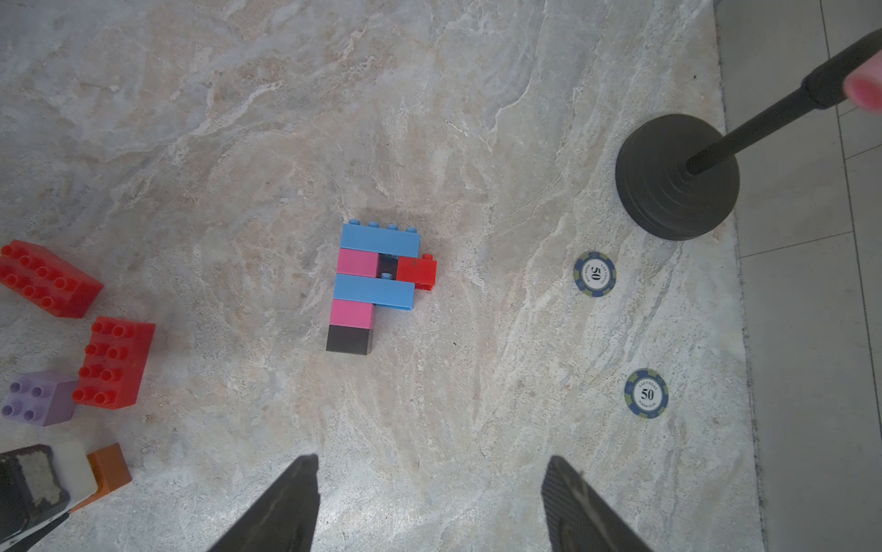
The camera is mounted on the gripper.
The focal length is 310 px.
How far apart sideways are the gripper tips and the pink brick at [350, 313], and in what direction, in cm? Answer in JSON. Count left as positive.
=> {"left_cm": 6.3}
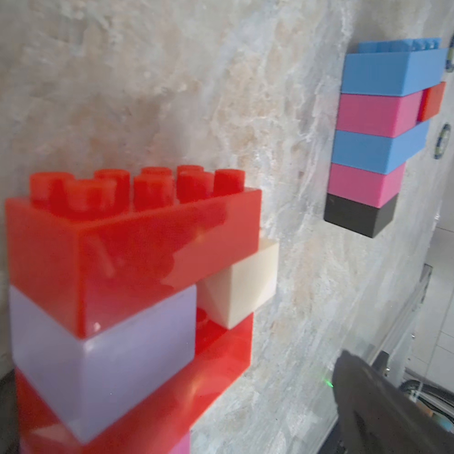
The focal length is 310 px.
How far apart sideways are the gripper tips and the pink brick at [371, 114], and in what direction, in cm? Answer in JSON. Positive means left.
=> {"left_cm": -9.6}
